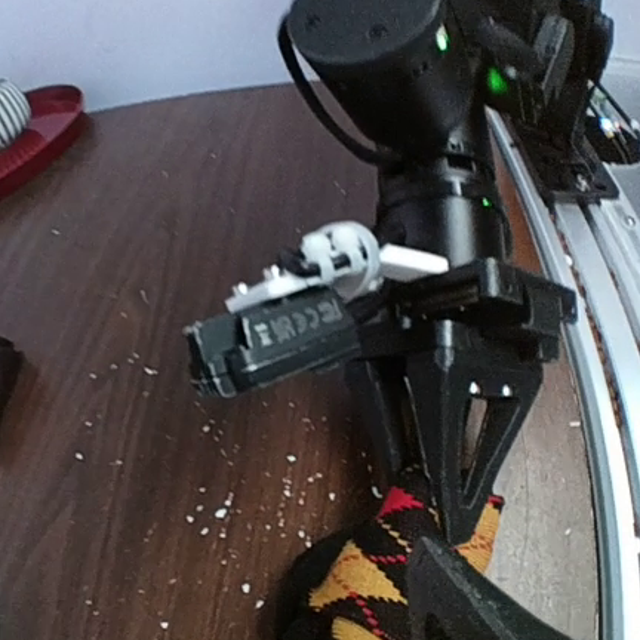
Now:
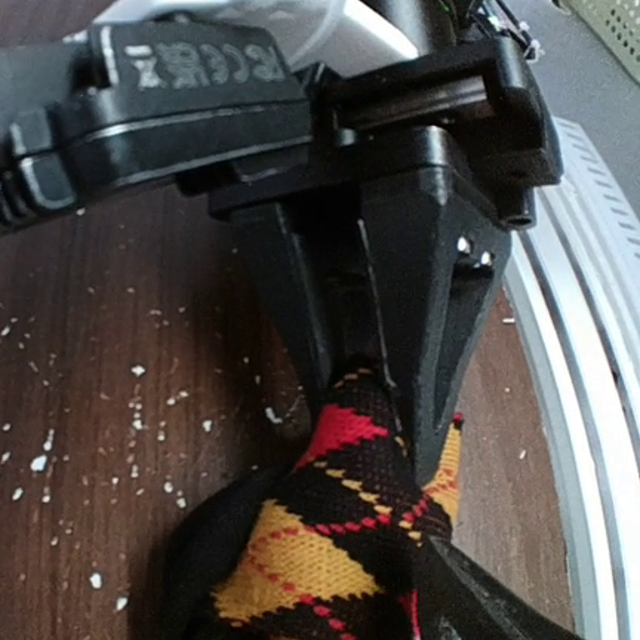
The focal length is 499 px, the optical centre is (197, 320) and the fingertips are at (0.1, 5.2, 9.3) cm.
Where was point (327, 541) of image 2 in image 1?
[374, 565]
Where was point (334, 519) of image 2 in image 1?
[381, 553]
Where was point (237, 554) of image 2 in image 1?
[326, 570]
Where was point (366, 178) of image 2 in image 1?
[409, 353]
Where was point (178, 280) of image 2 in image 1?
[322, 399]
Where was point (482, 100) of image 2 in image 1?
[476, 301]
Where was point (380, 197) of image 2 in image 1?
[415, 365]
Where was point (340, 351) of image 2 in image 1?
[407, 452]
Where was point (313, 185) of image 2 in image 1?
[382, 354]
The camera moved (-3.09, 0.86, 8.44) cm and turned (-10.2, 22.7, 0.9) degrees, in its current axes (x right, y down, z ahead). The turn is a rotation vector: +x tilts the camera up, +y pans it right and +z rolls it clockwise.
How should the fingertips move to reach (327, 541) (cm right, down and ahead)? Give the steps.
In image 1: (374, 565)
Lens distortion: too large to triangulate
Depth by eye ~ 9.7 cm
Right of the camera ~ 2.8 cm
Down from the camera ~ 4.7 cm
From the fingertips = (right, down, depth) - fingertips = (2.8, 4.7, 9.7) - (0.1, 5.2, 9.3) = (2.7, -0.5, 0.4) cm
Would closing now pinch that exact spot? maybe
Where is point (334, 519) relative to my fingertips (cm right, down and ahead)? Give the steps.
In image 1: (381, 553)
Lens distortion: too large to triangulate
Depth by eye ~ 9.9 cm
Right of the camera ~ 3.0 cm
Down from the camera ~ 4.3 cm
From the fingertips = (right, down, depth) - fingertips = (3.0, 4.3, 9.9) - (0.1, 5.2, 9.3) = (2.9, -0.9, 0.6) cm
Would closing now pinch that exact spot? maybe
